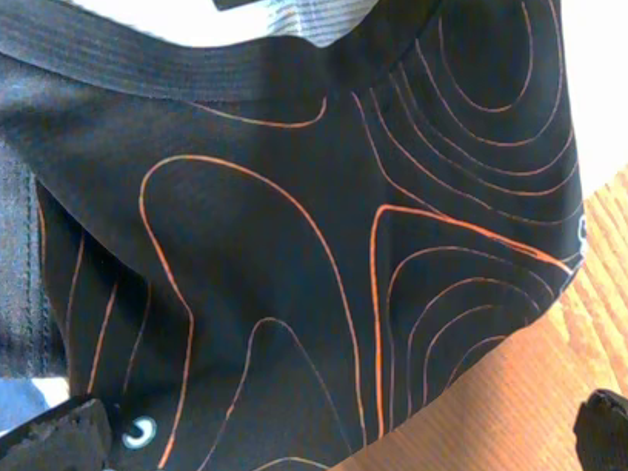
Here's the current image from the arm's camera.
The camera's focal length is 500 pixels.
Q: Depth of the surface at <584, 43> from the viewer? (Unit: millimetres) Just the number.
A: 176
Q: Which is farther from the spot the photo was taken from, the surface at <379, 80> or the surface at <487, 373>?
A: surface at <487, 373>
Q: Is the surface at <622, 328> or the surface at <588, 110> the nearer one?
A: surface at <588, 110>
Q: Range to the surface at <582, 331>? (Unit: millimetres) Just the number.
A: 276
